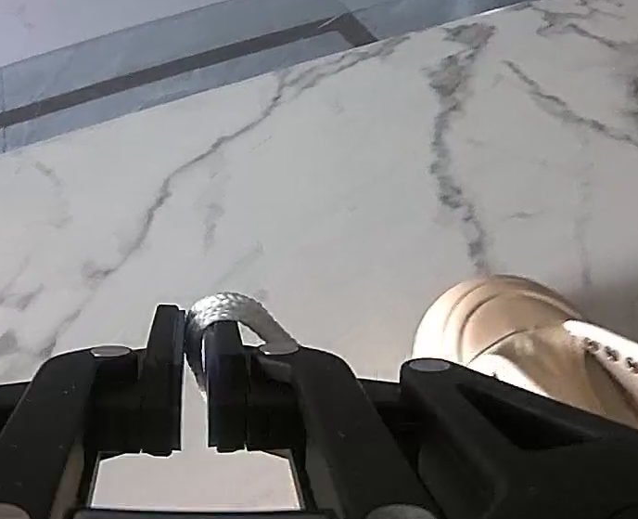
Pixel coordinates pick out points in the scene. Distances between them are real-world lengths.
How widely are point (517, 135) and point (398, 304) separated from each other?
19.3 centimetres

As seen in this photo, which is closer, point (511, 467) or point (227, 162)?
point (511, 467)

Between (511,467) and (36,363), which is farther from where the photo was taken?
(36,363)

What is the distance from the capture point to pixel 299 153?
20.71 inches

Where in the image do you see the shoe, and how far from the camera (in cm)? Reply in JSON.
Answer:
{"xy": [547, 356], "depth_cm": 32.3}

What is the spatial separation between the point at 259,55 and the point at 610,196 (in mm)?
1014

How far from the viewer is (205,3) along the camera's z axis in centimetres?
149.3

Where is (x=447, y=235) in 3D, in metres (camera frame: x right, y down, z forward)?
(0.086, -0.015, 0.460)

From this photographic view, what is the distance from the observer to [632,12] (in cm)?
64.7

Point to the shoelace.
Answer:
(232, 312)

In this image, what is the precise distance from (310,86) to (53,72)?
99.2 cm

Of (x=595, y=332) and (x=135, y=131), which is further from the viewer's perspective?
(x=135, y=131)

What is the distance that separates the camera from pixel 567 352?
0.323 m

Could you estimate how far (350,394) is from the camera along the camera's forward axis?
96 mm

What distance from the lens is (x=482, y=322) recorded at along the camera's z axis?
1.110 ft

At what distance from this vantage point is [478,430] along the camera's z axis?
3.33 inches

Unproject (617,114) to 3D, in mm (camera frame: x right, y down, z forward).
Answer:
(254, -111, 535)

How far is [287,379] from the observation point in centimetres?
10.8

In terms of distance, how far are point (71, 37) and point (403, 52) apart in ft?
3.490
